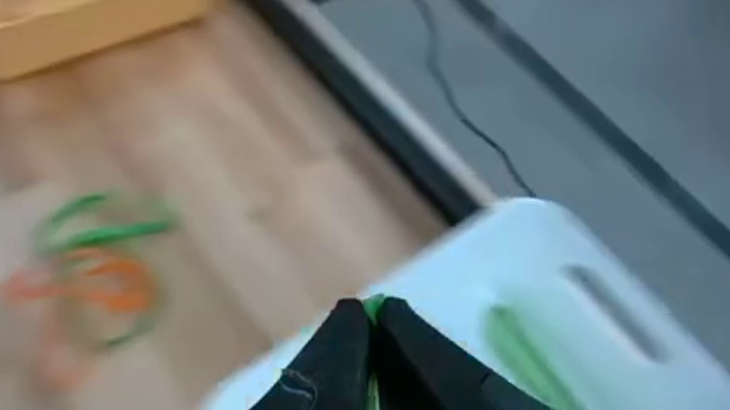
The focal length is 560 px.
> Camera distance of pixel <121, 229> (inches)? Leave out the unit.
12.3
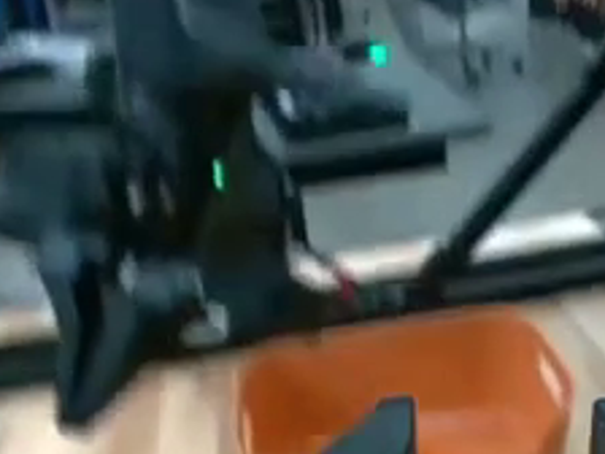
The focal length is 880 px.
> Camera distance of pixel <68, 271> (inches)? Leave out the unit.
16.4
